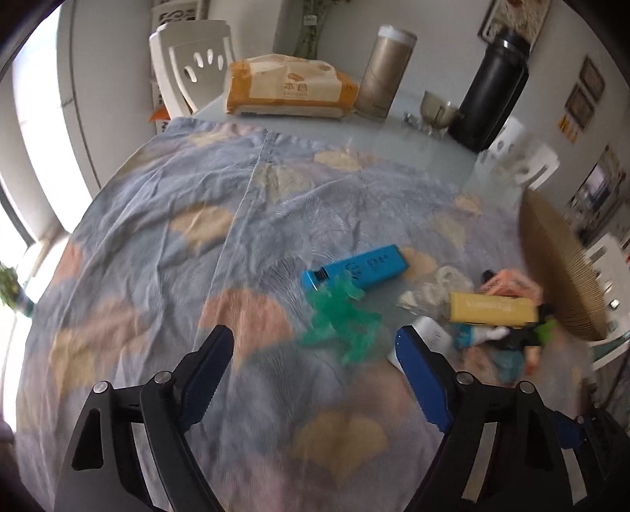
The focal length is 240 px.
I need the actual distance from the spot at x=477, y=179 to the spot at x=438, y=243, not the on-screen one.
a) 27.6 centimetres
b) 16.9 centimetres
a
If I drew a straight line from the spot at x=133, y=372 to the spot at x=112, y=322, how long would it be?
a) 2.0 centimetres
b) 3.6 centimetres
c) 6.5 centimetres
b
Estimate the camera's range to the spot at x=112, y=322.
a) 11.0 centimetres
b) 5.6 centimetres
a
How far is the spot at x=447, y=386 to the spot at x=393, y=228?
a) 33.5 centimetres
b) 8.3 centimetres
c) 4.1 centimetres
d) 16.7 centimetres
d
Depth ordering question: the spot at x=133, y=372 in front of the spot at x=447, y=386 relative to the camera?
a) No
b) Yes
a
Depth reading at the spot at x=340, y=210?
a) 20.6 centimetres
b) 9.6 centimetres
a
